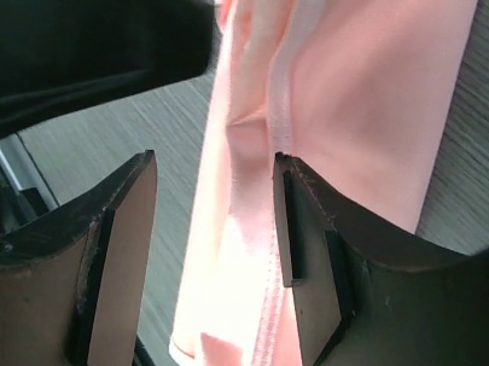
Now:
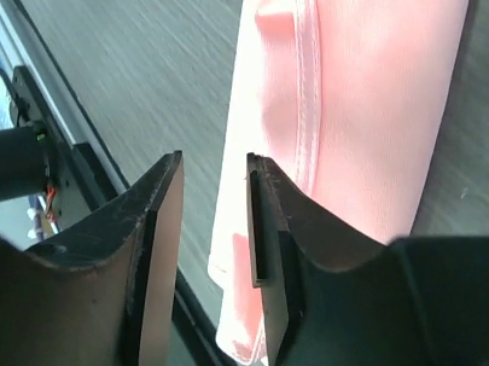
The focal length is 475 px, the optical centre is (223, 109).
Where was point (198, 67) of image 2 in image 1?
[159, 138]
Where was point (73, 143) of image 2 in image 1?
[19, 189]
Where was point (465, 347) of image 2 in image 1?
on the gripper
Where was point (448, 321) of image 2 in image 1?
on the gripper
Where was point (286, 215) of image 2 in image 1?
on the gripper
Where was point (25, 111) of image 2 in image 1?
out of view
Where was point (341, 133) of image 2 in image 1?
hidden
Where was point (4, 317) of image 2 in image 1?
on the gripper
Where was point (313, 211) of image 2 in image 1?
on the gripper
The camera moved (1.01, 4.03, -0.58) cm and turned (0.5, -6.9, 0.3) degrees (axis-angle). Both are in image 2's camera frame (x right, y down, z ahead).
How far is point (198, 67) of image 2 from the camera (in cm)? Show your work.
Same point in image 1: (159, 138)
Lens distortion: small
With the camera's turn undone = (159, 138) rotated by (-0.5, 6.9, -0.3) degrees = (217, 142)
Shift in y = 142 - 67 = 75 px
Pixels from centre = 142 - 109 = 33 px
Depth = (focal length * move down - pixels from centre * move ahead) / shift = (475 * 4.03 - 33 * (-0.58)) / 75 = (1914.25 - (-19.14)) / 75 = 1933.39 / 75 = 25.8 cm
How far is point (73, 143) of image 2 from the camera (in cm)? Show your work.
Same point in image 1: (19, 189)
Lens distortion: small
With the camera's turn undone = (19, 189) rotated by (-0.5, 6.9, -0.3) degrees = (84, 191)
Shift in y = 191 - 143 = 48 px
Pixels from centre = 191 - 109 = 82 px
Depth = (focal length * move down - pixels from centre * move ahead) / shift = (475 * 4.03 - 82 * (-0.58)) / 48 = (1914.25 - (-47.56)) / 48 = 1961.81 / 48 = 40.9 cm
